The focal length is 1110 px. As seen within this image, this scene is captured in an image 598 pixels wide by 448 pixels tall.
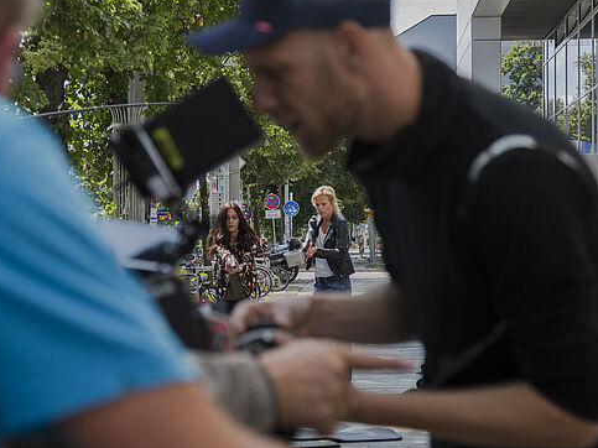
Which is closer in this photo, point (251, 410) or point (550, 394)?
point (251, 410)

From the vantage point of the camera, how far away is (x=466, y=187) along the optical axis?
169cm

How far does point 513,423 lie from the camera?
166 centimetres

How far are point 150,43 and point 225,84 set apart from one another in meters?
14.7

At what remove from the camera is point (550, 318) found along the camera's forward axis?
1.61m

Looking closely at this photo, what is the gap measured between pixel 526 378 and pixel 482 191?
29 centimetres

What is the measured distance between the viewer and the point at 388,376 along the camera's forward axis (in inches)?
492

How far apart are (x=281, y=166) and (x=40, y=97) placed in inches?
1309

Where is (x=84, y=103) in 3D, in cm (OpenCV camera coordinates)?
(-498, -281, 2582)

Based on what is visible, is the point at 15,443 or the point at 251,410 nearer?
the point at 15,443

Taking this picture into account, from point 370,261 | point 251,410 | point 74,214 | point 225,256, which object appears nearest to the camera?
point 74,214

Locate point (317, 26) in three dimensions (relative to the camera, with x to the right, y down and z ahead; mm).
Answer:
(27, -290, 1638)

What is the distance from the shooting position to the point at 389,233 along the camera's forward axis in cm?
201

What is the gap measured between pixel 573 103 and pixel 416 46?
1126 inches

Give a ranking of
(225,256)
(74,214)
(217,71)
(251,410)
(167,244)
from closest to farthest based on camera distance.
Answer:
(74,214) < (251,410) < (167,244) < (225,256) < (217,71)

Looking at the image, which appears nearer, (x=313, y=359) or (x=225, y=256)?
(x=313, y=359)

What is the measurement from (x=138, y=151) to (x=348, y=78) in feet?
1.21

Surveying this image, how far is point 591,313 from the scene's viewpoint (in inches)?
64.4

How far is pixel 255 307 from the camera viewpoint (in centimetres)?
183

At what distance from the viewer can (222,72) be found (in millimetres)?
25213

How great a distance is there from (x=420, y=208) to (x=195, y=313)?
54cm

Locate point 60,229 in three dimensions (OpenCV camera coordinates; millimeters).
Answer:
(-190, 4, 880)

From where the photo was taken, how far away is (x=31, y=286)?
0.86 m
